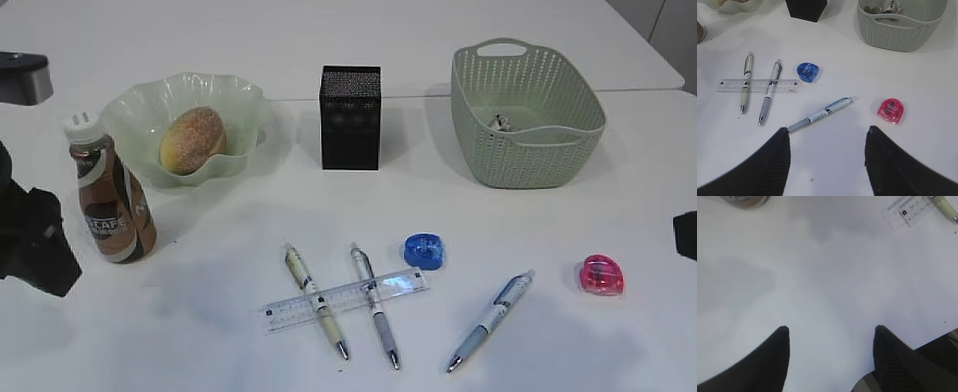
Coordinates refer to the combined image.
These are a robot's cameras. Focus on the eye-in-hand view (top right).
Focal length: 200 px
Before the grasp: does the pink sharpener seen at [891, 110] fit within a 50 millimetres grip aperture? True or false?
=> true
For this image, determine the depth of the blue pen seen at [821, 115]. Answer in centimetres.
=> 35.0 centimetres
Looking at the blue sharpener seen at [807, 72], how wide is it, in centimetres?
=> 4.3 centimetres
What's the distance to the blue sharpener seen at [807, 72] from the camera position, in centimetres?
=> 38.8 centimetres
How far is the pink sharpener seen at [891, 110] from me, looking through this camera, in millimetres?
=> 333 millimetres
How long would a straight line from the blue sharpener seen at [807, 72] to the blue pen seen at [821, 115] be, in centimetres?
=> 9.2 centimetres
